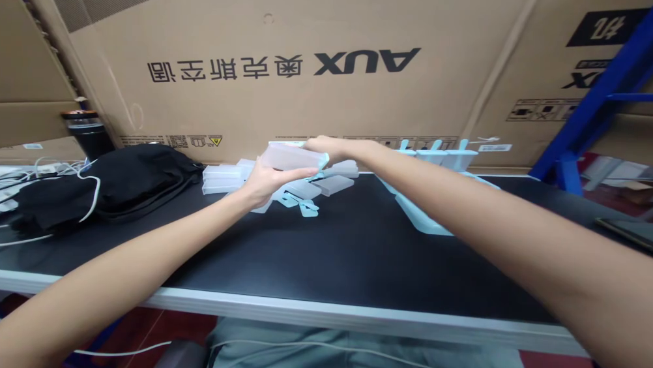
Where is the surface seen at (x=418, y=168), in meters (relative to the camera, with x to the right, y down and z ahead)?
(0.102, -0.025, 0.268)

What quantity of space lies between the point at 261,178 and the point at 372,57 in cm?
38.5

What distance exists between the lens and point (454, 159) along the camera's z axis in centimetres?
54.4

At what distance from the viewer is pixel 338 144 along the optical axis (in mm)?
341

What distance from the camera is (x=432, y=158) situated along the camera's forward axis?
53.6 cm

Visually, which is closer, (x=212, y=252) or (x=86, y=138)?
(x=212, y=252)

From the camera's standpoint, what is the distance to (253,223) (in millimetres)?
334

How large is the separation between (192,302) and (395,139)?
53.6 cm

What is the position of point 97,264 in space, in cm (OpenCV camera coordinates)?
(-21.2, 10.2, 16.1)

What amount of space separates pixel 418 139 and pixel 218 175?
0.478m

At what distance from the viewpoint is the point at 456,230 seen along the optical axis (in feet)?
0.767

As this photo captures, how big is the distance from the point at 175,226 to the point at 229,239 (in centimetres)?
8.8

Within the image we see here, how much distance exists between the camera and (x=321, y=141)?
1.190ft

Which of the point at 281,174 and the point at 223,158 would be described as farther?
the point at 223,158

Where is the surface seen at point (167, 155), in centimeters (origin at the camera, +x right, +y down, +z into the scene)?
(-38.4, -8.9, 42.6)

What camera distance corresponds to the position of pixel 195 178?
0.445 m

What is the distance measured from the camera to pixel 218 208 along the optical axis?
256 millimetres

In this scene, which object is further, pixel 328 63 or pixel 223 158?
pixel 223 158

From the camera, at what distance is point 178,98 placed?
0.406 metres

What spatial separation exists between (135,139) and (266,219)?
1.618ft

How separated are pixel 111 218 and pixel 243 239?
24.9 centimetres
